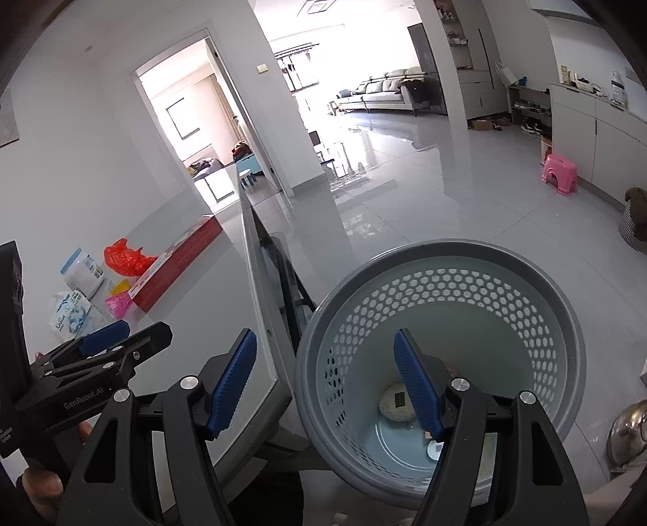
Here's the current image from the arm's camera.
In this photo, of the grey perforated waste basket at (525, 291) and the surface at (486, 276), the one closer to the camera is the grey perforated waste basket at (525, 291).
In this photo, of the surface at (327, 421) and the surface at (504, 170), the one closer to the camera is the surface at (327, 421).
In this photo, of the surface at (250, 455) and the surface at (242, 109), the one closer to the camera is the surface at (250, 455).
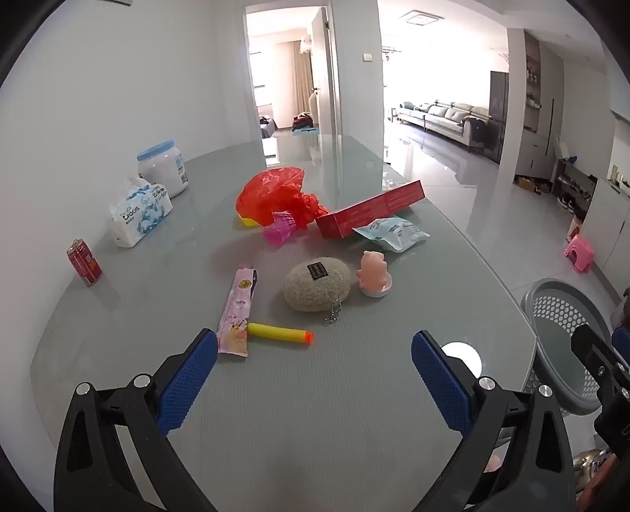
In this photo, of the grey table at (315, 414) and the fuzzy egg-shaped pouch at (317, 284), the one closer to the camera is the grey table.
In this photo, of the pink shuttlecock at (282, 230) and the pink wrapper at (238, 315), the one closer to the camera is the pink wrapper.
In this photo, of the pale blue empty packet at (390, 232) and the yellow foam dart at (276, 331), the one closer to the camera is the yellow foam dart.
